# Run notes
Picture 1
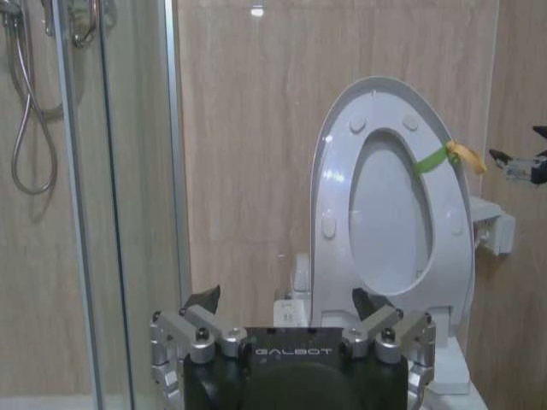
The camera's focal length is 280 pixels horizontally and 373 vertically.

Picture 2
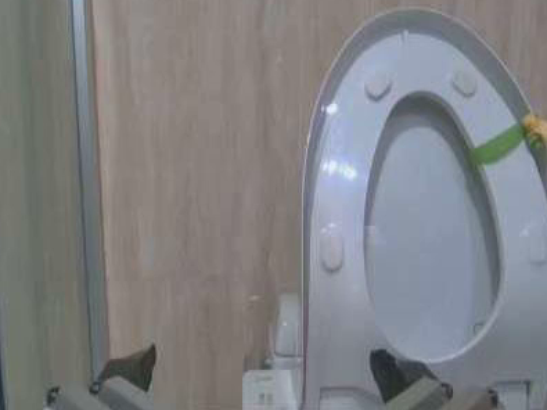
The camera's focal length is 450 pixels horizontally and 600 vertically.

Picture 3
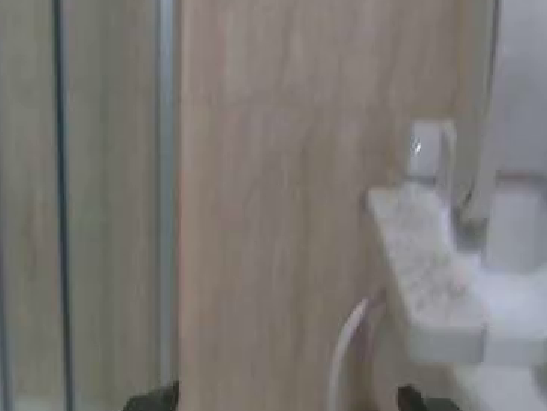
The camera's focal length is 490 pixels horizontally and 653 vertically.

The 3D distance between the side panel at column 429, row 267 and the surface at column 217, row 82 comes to 52 centimeters.
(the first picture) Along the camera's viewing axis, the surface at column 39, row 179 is 97 centimeters out.
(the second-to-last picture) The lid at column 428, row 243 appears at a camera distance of 74 centimeters.
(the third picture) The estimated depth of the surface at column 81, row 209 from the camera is 60 centimeters.
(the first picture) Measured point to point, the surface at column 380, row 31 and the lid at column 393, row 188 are 46 centimeters apart.
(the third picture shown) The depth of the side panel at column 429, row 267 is 48 centimeters.
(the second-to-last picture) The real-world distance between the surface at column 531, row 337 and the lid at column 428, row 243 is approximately 18 centimeters.
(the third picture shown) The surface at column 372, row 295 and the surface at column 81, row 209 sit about 40 centimeters from each other.
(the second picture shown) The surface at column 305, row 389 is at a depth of 69 centimeters.
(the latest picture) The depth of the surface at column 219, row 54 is 88 centimeters.
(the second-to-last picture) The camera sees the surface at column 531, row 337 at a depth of 68 centimeters.
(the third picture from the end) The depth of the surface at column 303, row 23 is 92 centimeters.
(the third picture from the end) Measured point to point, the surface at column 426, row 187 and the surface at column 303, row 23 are 56 centimeters apart.
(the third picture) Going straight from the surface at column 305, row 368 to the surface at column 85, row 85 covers 55 centimeters.
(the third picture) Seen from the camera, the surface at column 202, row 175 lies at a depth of 90 centimeters.
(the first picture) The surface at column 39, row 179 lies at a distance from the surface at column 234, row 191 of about 68 centimeters.
